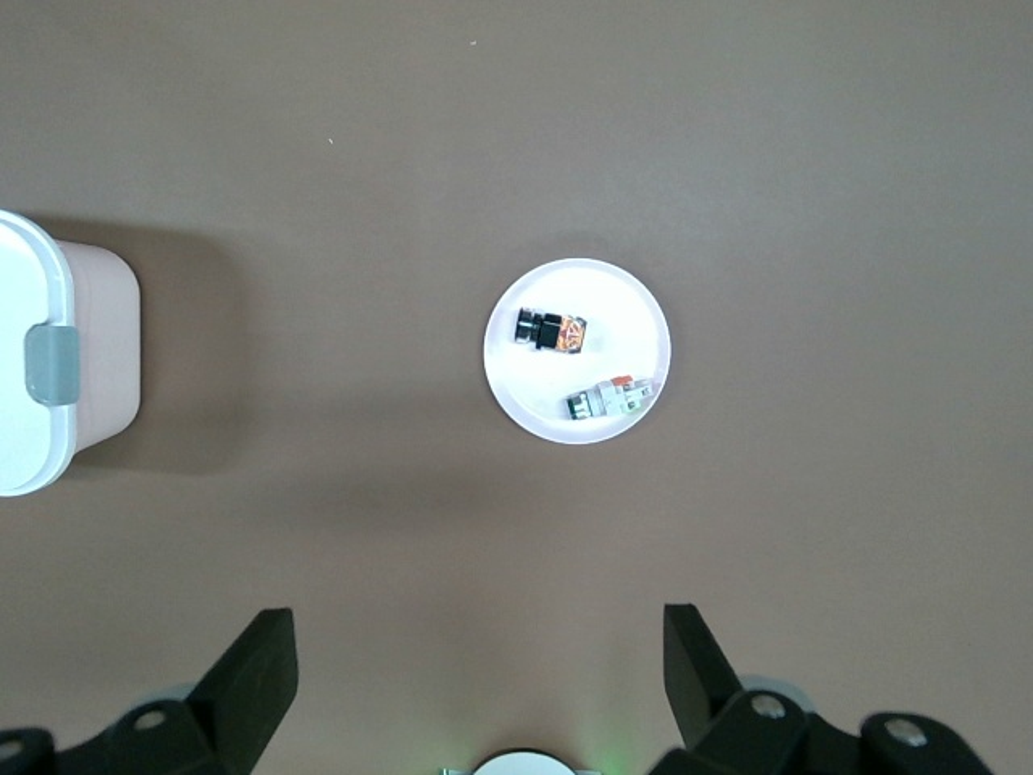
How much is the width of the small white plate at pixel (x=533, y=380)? Around 18.6 centimetres
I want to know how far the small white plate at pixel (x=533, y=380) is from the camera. Around 63.9 centimetres
